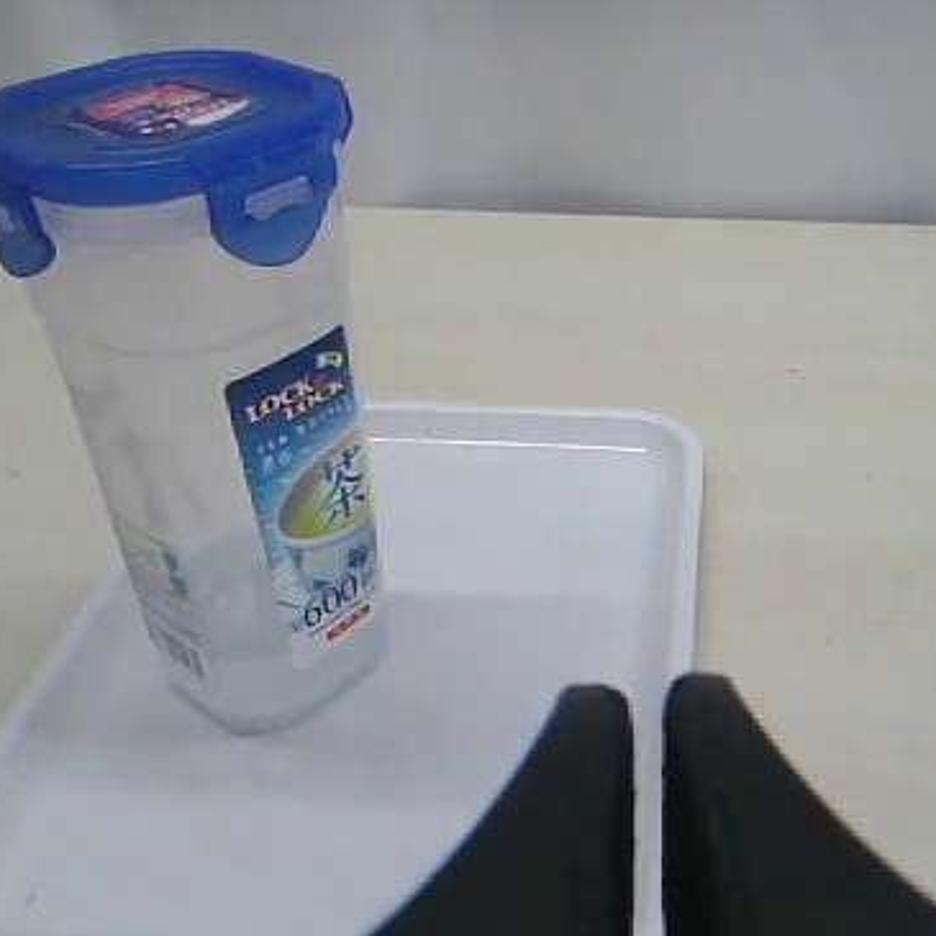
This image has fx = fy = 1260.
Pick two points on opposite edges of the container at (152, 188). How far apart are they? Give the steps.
Physical span: about 18.5 cm
Opposite edges: (143, 54), (188, 696)
Span in pixels = sqrt((188 - 143)^2 + (696 - 54)^2) = 644 px
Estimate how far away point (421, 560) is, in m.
0.453
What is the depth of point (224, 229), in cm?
27.1
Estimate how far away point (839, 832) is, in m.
0.086
